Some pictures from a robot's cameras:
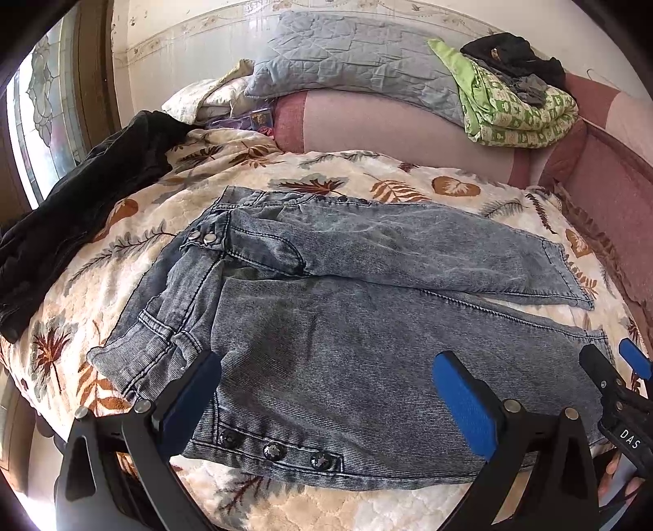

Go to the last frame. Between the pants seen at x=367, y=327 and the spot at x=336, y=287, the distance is 0.054m.
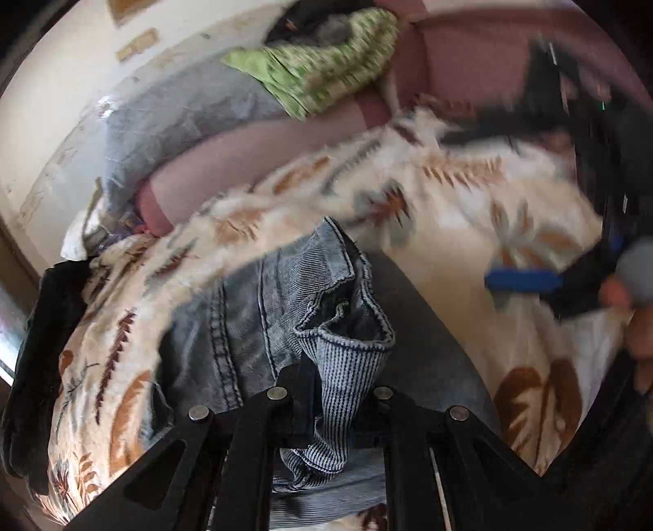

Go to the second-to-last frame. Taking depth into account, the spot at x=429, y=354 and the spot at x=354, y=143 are 0.575m apart.
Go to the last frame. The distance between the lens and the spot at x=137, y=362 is 0.257m.
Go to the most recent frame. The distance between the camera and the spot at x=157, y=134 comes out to 0.467m.
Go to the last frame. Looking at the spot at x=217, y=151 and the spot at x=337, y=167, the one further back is the spot at x=217, y=151.
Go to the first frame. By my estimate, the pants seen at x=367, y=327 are 0.218m from the camera.
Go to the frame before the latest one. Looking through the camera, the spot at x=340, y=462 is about 0.135m away.
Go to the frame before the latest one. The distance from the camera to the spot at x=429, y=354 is 0.202m.
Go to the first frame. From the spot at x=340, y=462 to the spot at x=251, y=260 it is 0.206m.
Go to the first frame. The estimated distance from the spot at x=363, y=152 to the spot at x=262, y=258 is 0.470m.
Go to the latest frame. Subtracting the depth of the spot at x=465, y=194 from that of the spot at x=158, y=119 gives 0.187m.
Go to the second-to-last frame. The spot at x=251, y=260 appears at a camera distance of 0.256m.
